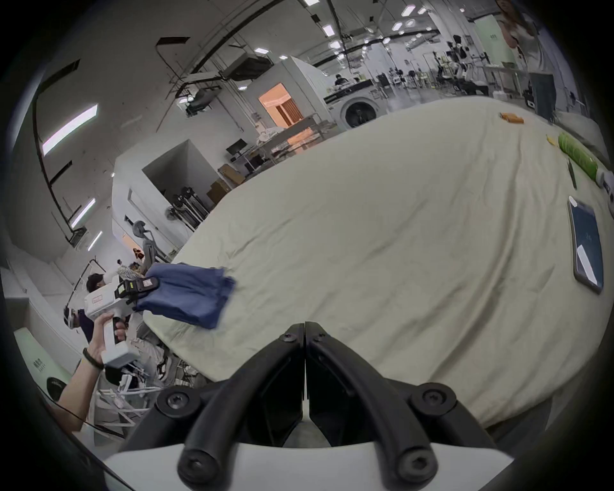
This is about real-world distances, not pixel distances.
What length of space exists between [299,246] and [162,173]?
7162mm

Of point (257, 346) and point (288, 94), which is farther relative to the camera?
point (288, 94)

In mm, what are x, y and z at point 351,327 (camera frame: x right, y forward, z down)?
(51, 192, 93)

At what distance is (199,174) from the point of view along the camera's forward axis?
5170 mm

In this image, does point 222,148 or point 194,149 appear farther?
point 222,148

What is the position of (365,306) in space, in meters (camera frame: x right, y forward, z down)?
(0.069, 0.201, 0.071)

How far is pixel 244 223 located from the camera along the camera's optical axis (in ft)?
2.058

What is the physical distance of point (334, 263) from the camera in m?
0.274

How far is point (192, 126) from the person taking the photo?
170.19 inches

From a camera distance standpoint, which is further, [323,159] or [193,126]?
[193,126]

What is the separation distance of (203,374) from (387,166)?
23.67 inches

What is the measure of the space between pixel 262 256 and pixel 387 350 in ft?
1.054

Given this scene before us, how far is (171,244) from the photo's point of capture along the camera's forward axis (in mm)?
4535

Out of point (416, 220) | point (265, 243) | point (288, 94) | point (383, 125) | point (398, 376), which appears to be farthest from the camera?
point (288, 94)

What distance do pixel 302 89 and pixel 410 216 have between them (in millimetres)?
7248

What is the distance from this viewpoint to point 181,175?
531.0 cm

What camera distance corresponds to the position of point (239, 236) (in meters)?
0.565

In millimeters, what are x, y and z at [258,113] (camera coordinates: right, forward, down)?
(-1905, 5766, -5210)

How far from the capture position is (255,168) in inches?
230.13

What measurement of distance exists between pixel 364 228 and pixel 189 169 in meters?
6.871

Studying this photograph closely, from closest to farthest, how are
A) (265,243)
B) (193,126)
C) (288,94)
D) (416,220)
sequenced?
(416,220)
(265,243)
(193,126)
(288,94)

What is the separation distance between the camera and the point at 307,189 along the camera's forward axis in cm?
53.3
